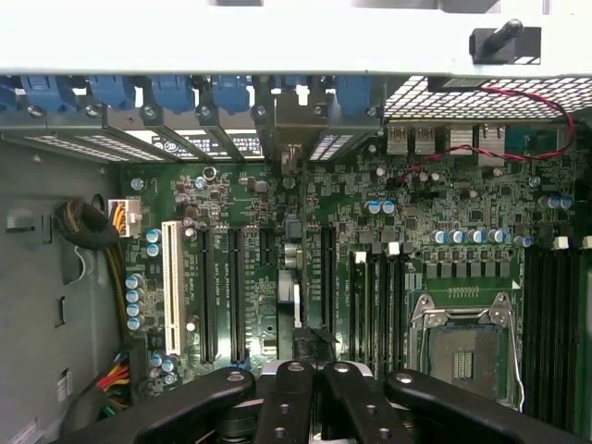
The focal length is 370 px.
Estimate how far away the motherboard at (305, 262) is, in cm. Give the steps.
Real size ≈ 27.6 cm
Edges: (125, 256), (527, 271)
Size in pixels = √((527 − 125)² + (271 − 256)²) = 402 px
Distance = focal length × real size ÷ size in pixels = 370 × 27.6 ÷ 402 = 25.4 cm
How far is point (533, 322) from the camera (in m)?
0.26
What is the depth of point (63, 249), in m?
0.19
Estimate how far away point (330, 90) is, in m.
0.13
